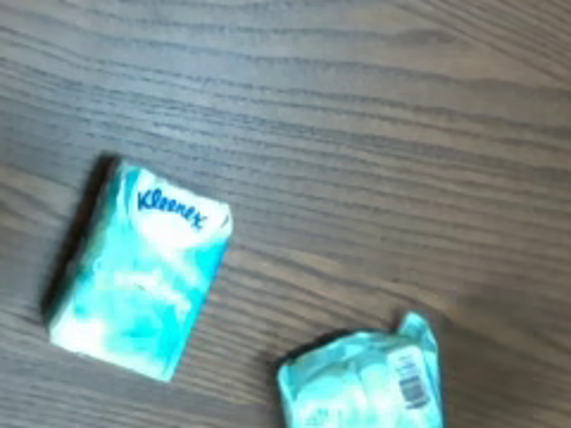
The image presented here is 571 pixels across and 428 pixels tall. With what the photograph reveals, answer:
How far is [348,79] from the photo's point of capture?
0.351 meters

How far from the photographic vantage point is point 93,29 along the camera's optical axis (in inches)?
11.93

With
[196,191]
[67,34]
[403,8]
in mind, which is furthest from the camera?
[403,8]

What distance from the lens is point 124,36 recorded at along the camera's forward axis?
30.8 centimetres

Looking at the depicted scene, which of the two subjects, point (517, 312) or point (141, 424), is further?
point (517, 312)

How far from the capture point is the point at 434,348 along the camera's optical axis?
38.0 centimetres

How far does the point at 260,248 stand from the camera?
1.131 ft

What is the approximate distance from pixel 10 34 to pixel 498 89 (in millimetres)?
230

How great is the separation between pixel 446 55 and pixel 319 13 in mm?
68

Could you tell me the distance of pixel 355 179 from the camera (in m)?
0.359

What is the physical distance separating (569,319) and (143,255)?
0.243m

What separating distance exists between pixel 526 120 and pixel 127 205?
0.694 feet

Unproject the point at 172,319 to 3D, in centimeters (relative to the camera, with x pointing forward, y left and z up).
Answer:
(30.2, 4.5, -4.1)

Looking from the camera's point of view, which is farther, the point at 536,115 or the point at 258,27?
the point at 536,115

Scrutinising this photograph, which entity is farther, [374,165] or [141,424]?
[374,165]

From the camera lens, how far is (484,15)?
0.375m

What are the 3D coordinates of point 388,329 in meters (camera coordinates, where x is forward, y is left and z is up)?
(0.377, -0.049, -0.055)

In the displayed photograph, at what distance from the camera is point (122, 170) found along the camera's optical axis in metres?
0.292

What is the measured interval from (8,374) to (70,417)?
0.106 feet

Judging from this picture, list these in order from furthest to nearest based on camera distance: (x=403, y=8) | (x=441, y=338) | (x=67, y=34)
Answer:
(x=441, y=338) > (x=403, y=8) > (x=67, y=34)

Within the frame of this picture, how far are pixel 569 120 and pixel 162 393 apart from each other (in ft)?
0.801

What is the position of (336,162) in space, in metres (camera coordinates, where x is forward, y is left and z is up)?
(0.354, -0.022, 0.023)

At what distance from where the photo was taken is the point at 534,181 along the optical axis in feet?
1.312
